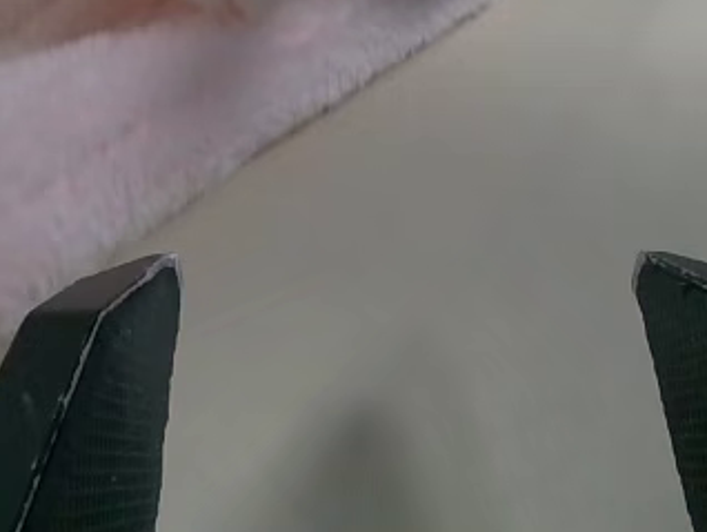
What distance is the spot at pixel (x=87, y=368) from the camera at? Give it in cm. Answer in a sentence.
That's 7.1 centimetres.
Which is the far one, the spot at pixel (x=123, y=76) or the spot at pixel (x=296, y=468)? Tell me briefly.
The spot at pixel (x=123, y=76).
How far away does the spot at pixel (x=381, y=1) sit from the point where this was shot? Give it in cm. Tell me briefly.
Close to 17.1 centimetres.
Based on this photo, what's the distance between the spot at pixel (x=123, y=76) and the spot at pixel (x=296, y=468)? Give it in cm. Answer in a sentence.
They're about 7.4 centimetres apart.
